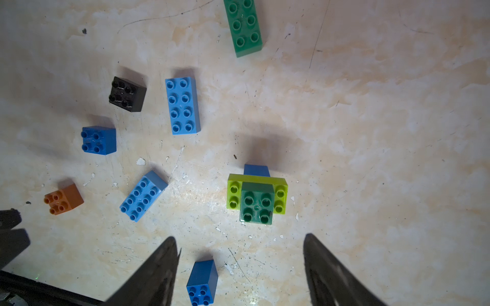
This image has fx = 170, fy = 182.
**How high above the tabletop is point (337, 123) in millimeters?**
around 0 millimetres

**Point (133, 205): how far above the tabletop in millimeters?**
around 19 millimetres

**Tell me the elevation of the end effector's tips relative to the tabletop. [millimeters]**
around 147 millimetres

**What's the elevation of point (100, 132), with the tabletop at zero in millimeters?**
around 20 millimetres

